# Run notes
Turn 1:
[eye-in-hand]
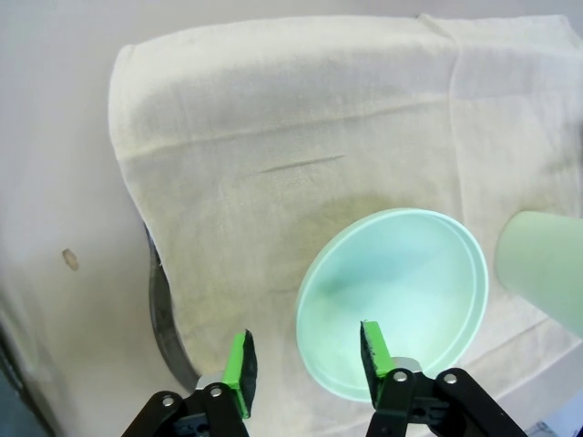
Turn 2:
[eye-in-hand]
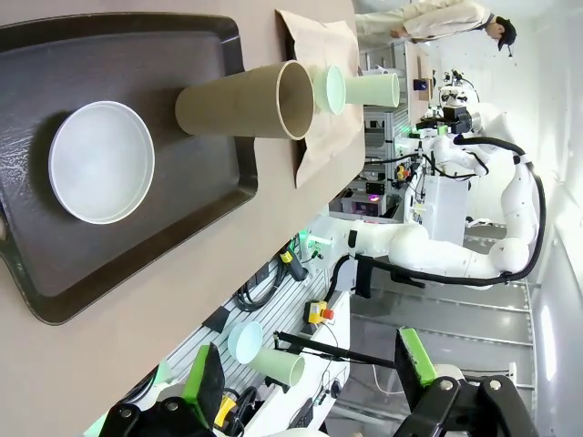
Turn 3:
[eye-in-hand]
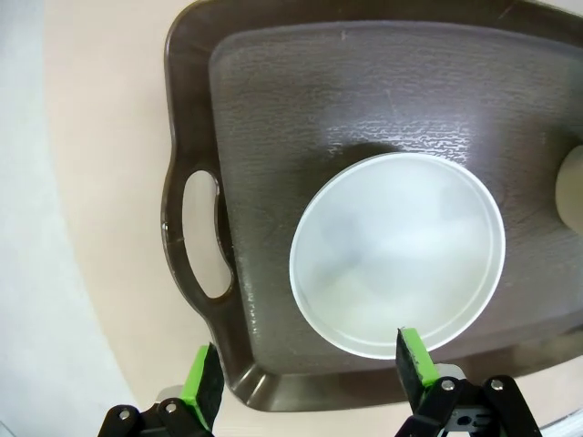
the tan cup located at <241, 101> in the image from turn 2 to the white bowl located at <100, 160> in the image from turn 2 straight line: 17.2 cm
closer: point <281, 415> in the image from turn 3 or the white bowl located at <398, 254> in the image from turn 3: The white bowl located at <398, 254> in the image from turn 3
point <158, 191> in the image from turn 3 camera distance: 20.6 cm
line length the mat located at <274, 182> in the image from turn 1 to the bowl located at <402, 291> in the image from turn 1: 9.8 cm
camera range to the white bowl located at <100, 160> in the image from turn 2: 31.9 cm
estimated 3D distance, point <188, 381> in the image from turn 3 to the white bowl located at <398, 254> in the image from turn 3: 15.4 cm
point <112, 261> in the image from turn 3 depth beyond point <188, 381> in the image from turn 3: 11.7 cm
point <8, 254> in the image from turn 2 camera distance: 24.1 cm
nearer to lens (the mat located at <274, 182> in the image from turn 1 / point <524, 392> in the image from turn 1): The mat located at <274, 182> in the image from turn 1
